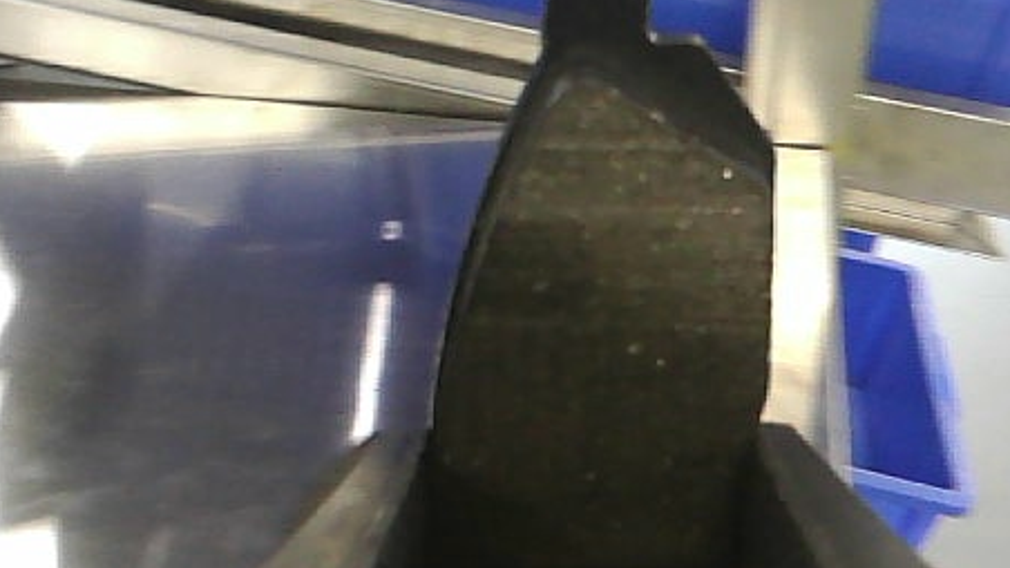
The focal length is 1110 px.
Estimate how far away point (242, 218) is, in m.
0.58
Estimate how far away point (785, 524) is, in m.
0.10
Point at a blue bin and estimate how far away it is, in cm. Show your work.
Location: (910, 470)
Edges: (867, 254), (923, 539)
Apparent size = sqrt((923 - 867)**2 + (539 - 254)**2) = 290 px
Physical size ~ 28.4 cm
Depth = focal length * physical size / apparent size = 1110 * 28.4 / 290 = 108.7 cm
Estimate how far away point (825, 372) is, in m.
0.48
